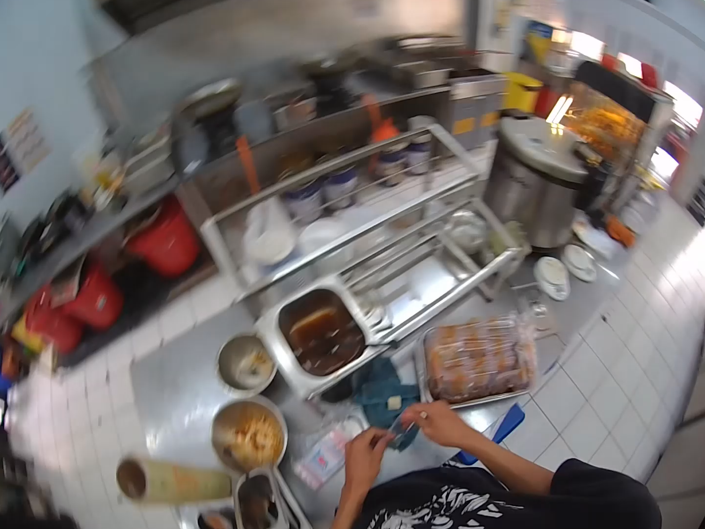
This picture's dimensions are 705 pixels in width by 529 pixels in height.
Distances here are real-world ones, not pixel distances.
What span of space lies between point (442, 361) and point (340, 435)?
11.27 inches

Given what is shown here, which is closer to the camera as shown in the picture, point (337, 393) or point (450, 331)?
point (337, 393)

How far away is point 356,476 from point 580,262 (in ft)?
3.207

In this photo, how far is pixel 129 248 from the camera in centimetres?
150.0

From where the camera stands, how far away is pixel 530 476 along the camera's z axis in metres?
0.317

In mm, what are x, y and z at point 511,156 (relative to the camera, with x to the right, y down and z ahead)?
(493, -342, 799)

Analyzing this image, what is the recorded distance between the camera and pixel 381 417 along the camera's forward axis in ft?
2.070

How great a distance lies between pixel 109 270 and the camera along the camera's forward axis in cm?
148.2

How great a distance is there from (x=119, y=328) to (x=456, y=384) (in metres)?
2.233

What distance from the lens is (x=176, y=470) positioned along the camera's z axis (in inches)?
15.25

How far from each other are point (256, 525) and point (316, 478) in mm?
187

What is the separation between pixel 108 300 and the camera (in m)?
1.534

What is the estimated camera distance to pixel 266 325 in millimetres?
531

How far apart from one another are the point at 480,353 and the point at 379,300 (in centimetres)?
32.4

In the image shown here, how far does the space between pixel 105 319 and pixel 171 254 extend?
0.733 metres

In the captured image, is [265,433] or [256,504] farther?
[265,433]

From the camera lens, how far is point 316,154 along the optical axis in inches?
80.04

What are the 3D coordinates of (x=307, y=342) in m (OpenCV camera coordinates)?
(-0.093, 0.161, 0.607)

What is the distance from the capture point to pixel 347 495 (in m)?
0.421

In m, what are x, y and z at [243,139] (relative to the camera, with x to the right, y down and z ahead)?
(-0.592, -0.689, 1.470)
